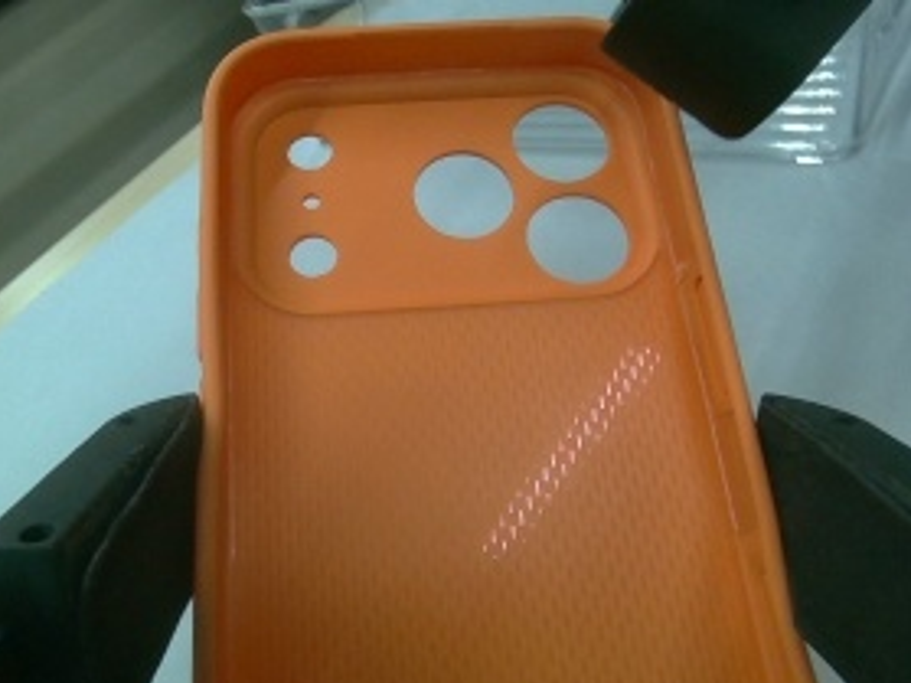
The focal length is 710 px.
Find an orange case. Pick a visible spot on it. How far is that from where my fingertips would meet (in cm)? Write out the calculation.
Where the fingertips would meet: at (470, 439), depth ≈ 11.4 cm
Orange case: at (491, 599), depth ≈ 8.8 cm
Ahead = object depth - fingertip depth = 8.8 - 11.4 = -2.6 cm
Right of the fingertips ≈ 0.0 cm
Down from the fingertips ≈ 1.8 cm
Total distance = √(ahead² + right² + down²) = √((-2.6)² + 0.0² + 1.8²) = 3.2 cm
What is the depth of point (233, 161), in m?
0.103
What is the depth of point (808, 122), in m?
0.238
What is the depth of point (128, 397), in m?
0.286
